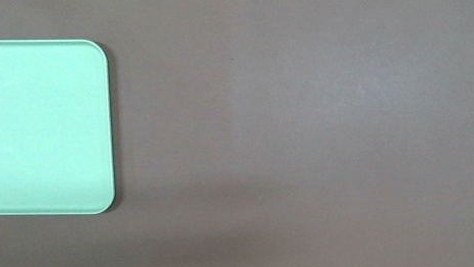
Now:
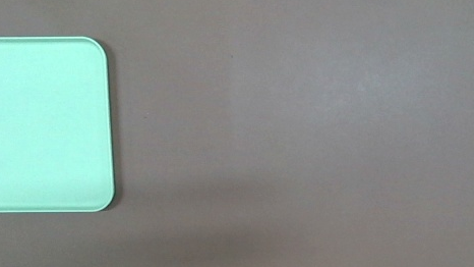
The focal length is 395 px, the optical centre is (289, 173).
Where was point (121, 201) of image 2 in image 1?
[121, 203]
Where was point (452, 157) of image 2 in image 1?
[451, 159]
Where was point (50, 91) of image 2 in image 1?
[51, 93]
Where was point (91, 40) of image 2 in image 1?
[91, 43]
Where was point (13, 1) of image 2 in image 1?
[14, 4]
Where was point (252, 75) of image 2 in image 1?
[252, 78]
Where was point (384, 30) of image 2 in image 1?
[384, 32]
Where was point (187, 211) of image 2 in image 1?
[187, 213]
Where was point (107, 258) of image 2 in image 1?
[107, 260]
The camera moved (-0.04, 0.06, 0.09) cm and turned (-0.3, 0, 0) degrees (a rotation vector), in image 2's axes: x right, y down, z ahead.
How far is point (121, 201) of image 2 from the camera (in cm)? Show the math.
Same point in image 1: (121, 203)
Lens distortion: small
With the camera's turn undone = (121, 203) rotated by (0.3, 0, 0) degrees = (121, 201)
Shift in x = 121 − 121 = 0 px, too small to triangulate
Depth ≈ 61.9 cm
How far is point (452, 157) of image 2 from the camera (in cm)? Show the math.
Same point in image 1: (451, 159)
Lens distortion: small
With the camera's turn undone = (451, 159) rotated by (0.3, 0, 0) degrees = (451, 157)
Shift in x = 451 − 452 = -1 px, too small to triangulate
Depth ≈ 60.9 cm
